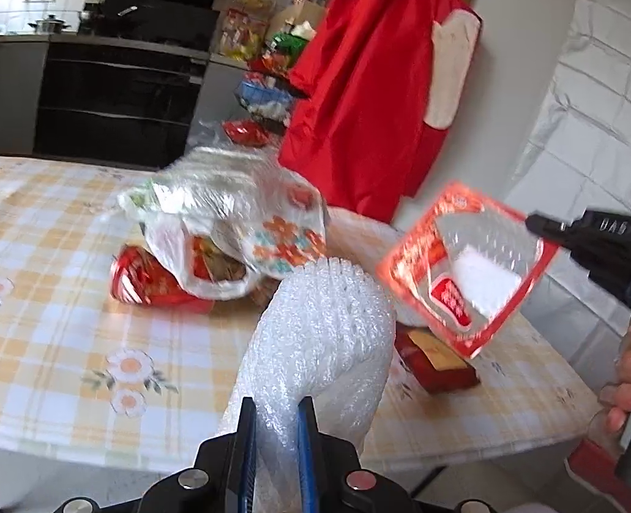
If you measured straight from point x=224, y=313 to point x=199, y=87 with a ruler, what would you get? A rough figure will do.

182 cm

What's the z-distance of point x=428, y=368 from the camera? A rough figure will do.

37 cm

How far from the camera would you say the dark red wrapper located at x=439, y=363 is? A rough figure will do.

38 cm

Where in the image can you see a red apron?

x=375, y=81

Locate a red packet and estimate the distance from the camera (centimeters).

x=149, y=286, 30 cm

